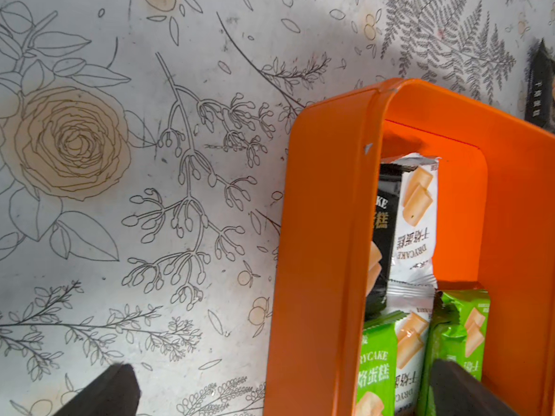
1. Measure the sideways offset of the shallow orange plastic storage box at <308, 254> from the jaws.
Right by 1.5 cm.
